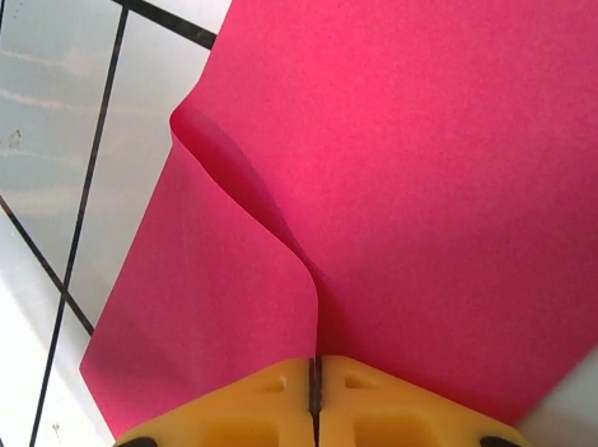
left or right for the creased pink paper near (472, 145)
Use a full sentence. Relative to the end effector, the creased pink paper near (472, 145) falls on the right.
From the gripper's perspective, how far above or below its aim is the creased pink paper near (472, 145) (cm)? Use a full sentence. On the wrist cam picture, the creased pink paper near (472, 145) is away from where the fingers aim, vertically, by 4.6 centimeters up.
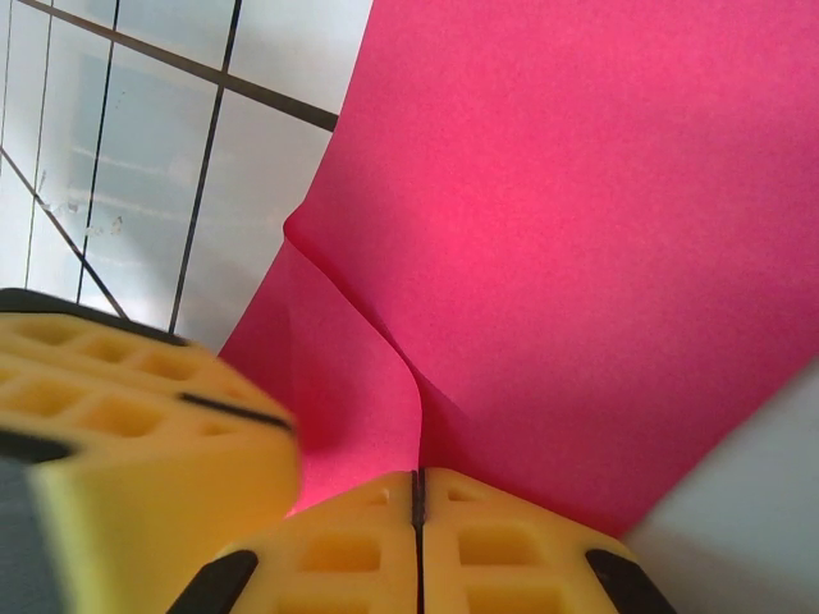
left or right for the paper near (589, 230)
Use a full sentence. Relative to the end effector, the paper near (589, 230) falls on the right.
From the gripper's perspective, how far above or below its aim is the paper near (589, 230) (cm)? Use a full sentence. On the wrist cam picture, the paper near (589, 230) is away from where the fingers aim, vertically, by 5.0 centimeters up.
